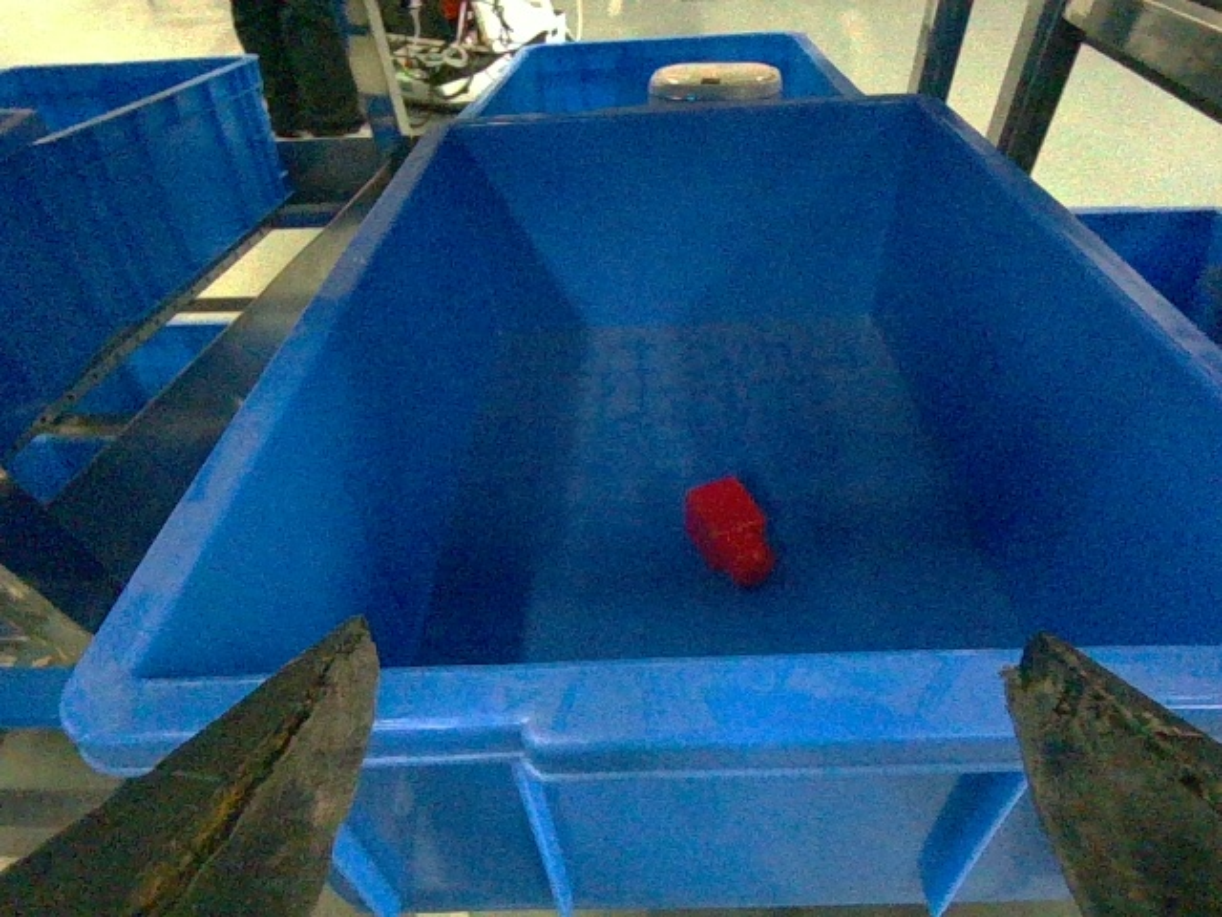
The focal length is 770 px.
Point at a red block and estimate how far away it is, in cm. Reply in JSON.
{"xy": [728, 524], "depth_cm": 41.1}
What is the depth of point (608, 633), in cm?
40.2
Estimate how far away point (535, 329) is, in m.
0.635
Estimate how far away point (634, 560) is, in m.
0.441
